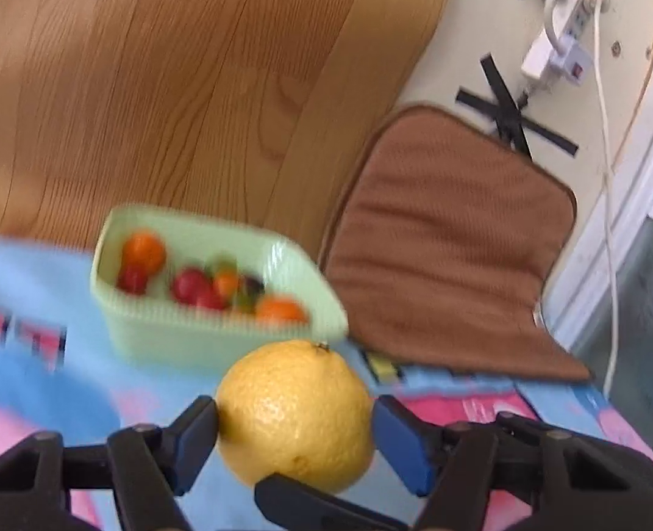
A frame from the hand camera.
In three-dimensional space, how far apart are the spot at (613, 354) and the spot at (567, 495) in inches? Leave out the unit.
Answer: 21.1
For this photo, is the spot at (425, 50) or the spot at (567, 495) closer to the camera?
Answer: spot at (567, 495)
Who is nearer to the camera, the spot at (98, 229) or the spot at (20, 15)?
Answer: spot at (20, 15)
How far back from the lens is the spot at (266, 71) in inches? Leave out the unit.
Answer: 15.2
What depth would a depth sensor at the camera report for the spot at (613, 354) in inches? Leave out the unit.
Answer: 19.2
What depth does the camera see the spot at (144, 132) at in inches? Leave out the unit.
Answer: 15.2
